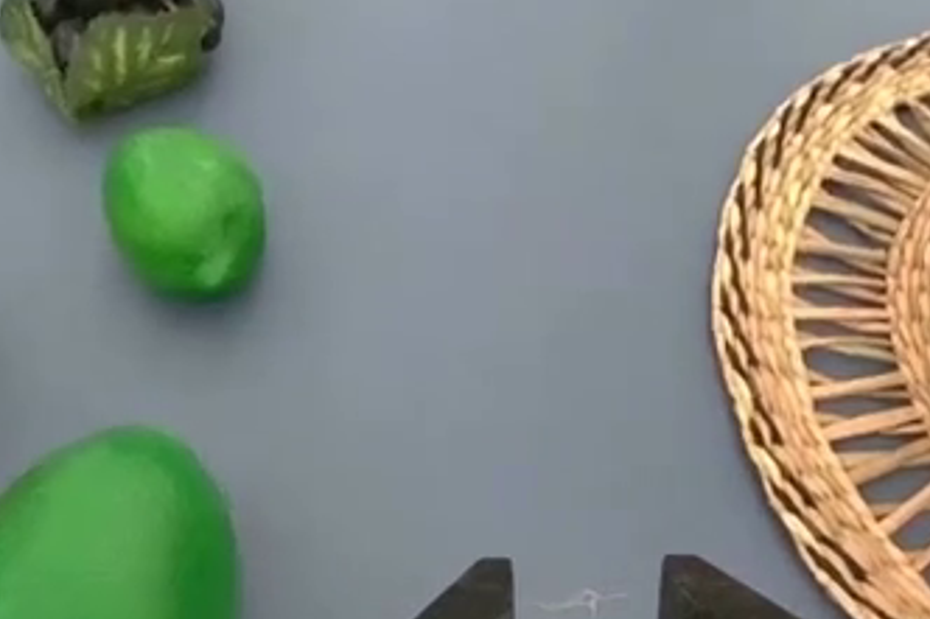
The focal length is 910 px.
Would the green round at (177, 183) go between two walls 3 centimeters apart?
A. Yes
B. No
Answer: B
